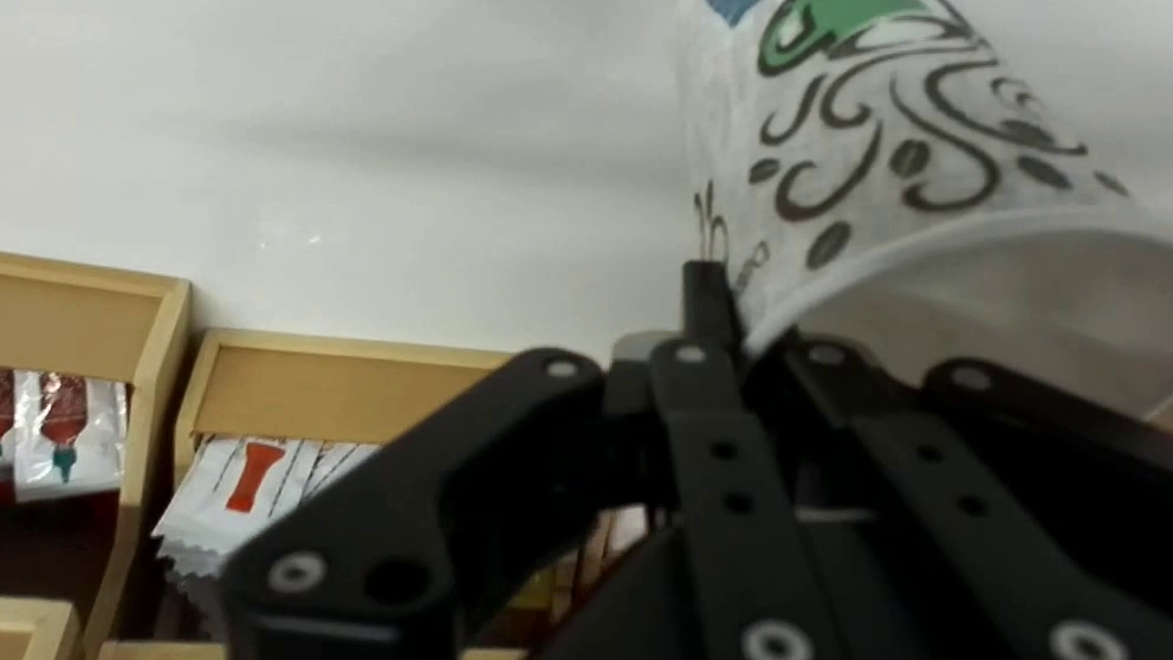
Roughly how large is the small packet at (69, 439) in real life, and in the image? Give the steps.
Actual span: about 4.6 cm
Edges: (69, 495), (70, 375)
Span in pixels = sqrt((70 - 69)^2 + (495 - 375)^2) = 120 px
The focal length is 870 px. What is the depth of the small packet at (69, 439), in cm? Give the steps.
Depth = focal length * actual span / span in pixels = 870 * 4.6 / 120 = 33.3 cm
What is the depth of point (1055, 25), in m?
0.30
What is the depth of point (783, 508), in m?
0.09
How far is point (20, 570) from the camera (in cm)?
35.5
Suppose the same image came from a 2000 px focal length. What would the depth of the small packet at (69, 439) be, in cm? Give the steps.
Depth = focal length * actual span / span in pixels = 2000 * 4.6 / 120 = 76.7 cm
